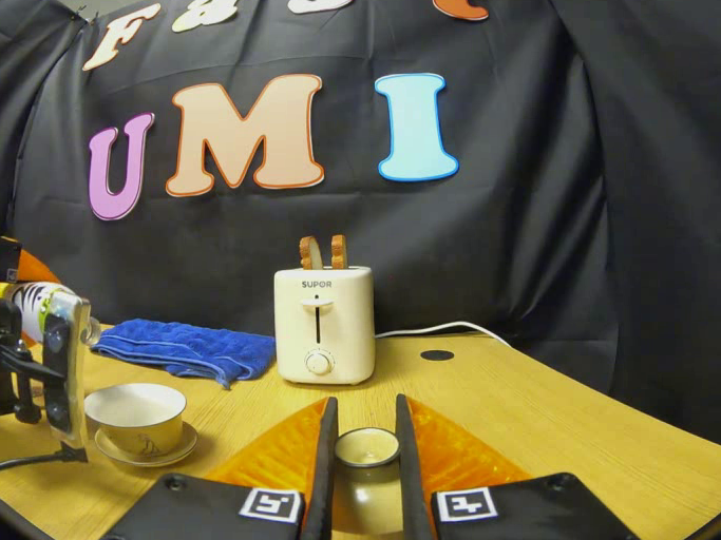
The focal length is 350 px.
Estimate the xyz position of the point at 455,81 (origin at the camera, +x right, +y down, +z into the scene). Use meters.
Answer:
(0.235, -0.530, 0.700)

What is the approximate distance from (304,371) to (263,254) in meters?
0.409

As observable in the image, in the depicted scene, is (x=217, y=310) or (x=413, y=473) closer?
(x=413, y=473)

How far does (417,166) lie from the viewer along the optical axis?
72.4cm

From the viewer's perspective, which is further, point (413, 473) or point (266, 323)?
point (266, 323)

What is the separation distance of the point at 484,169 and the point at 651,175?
1.247ft

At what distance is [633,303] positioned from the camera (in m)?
0.527

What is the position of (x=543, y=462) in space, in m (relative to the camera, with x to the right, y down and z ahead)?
(0.153, 0.190, 0.215)

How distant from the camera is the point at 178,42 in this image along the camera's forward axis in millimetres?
715

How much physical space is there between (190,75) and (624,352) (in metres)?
1.338

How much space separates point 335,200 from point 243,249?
0.827 feet

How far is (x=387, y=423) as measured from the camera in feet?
1.086

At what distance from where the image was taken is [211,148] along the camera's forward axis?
0.729 metres

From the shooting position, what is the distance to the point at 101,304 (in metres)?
0.801

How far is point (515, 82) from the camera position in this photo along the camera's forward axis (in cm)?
65.5

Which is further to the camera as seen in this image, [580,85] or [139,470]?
[580,85]

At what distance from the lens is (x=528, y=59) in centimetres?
63.9

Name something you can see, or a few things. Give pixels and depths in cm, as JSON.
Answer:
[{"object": "table", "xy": [592, 437], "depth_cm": 23.1}, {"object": "teacup lid", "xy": [367, 447], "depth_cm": 11.7}]
